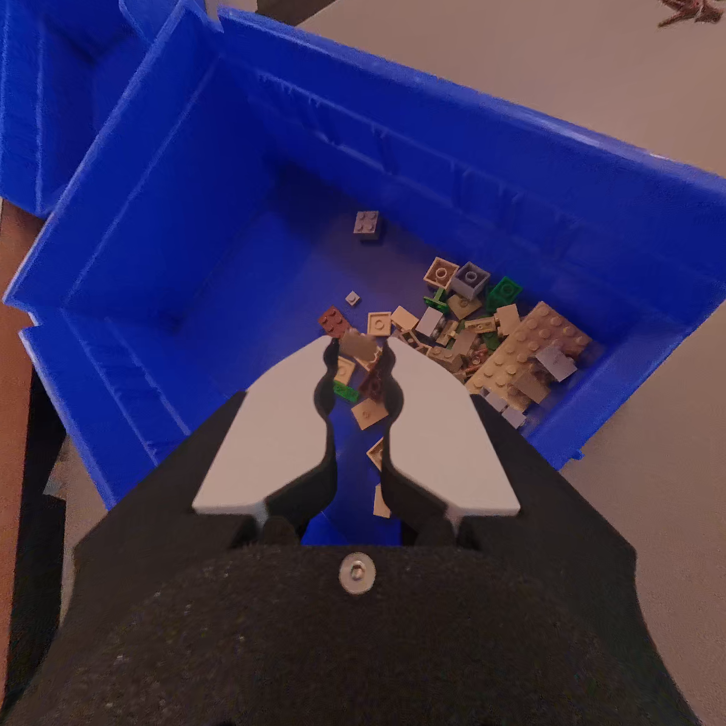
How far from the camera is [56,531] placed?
0.32 metres

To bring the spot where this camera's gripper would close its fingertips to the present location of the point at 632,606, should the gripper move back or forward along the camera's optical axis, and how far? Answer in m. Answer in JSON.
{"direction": "back", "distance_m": 0.094}

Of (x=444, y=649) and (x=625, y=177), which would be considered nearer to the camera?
(x=444, y=649)

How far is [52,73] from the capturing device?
0.35 metres

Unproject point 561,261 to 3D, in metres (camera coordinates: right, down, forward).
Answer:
(0.085, -0.043, 0.130)

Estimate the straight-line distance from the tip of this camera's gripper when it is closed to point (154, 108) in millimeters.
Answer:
195

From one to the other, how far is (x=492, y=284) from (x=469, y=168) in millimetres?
76

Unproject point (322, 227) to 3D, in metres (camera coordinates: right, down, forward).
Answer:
(-0.031, -0.105, 0.236)

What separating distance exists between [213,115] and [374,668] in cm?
28.2

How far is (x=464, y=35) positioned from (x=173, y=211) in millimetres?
245

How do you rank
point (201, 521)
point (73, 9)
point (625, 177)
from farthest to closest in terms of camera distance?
point (73, 9), point (625, 177), point (201, 521)

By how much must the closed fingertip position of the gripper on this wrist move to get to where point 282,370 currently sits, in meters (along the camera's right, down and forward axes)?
(-0.026, 0.012, -0.041)

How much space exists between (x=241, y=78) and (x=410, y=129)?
0.14 m

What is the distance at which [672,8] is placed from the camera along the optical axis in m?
0.17

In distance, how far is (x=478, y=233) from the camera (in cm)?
15.4

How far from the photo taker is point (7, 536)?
26.0 cm

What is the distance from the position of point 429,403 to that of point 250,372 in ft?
0.62

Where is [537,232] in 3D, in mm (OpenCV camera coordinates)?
(72, -54, 126)

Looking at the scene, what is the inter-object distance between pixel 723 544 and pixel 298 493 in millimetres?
197

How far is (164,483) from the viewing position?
0.07 metres

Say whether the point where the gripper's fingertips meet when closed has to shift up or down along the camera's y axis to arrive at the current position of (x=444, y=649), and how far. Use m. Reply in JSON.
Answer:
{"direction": "down", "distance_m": 0.048}

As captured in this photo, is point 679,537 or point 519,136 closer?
point 519,136

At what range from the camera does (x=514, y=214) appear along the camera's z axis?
0.415 ft

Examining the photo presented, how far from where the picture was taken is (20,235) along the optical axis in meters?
0.31

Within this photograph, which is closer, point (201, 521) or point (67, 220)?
point (201, 521)

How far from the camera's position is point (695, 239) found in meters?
0.09

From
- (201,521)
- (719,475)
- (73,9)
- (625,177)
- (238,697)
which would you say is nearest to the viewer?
(238,697)
